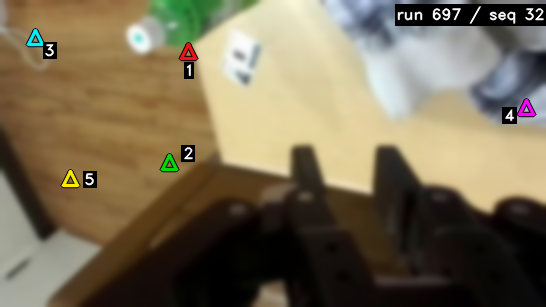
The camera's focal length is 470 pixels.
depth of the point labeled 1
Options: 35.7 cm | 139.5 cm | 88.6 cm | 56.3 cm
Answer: 139.5 cm
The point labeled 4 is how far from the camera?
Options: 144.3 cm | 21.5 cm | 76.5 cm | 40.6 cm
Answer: 40.6 cm
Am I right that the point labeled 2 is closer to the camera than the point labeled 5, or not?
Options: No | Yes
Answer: Yes
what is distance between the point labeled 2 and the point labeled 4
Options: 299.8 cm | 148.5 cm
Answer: 148.5 cm
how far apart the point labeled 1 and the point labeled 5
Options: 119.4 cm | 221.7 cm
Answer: 119.4 cm
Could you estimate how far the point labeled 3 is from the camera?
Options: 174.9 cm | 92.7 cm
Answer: 174.9 cm
